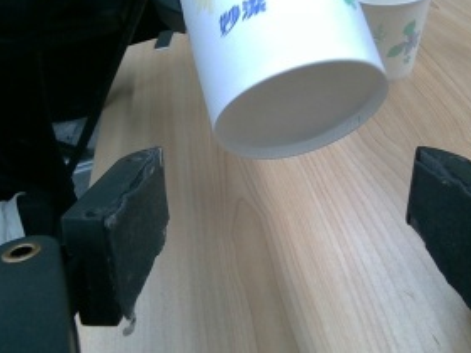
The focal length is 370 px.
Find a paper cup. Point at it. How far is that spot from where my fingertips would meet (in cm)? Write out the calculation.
Where the fingertips would meet: at (287, 172), depth ≈ 11.2 cm
Paper cup: at (286, 59), depth ≈ 9.0 cm
Ahead = object depth - fingertip depth = 9.0 - 11.2 = -2.2 cm
Right of the fingertips ≈ -0.2 cm
Down from the fingertips ≈ -2.9 cm
Total distance = sqrt(ahead^2 + right^2 + down^2) = sqrt((-2.2)^2 + (-0.2)^2 + (-2.9)^2) = 3.6 cm
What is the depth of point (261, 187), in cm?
28.3
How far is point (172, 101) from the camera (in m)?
0.389
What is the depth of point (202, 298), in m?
0.228
